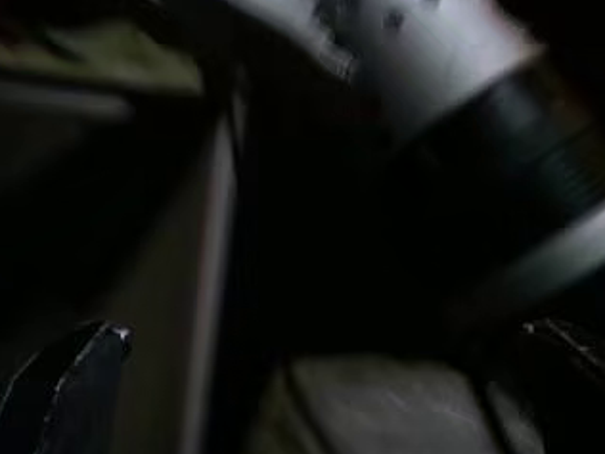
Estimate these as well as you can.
Please report the distance between the lens and the spot at (380,156). In cm, please. Answer: 22
Please report the distance between the lens and the spot at (537,102). In cm, please. Answer: 21
Please report the distance between the lens and the spot at (527,117). In cm, please. Answer: 21
Please report the distance between the lens and the spot at (412,62). In cm, please. Answer: 21
